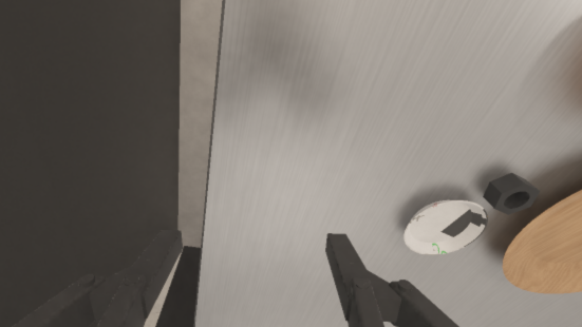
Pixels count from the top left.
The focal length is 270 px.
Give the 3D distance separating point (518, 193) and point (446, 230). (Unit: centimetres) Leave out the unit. 6
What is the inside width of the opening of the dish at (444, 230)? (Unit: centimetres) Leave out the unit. 6
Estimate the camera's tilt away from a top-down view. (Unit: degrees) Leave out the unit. 34
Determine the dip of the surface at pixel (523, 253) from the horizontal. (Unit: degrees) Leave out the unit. 25
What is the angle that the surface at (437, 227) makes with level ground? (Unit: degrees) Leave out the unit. 0
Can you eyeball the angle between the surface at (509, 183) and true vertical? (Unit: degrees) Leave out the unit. 1
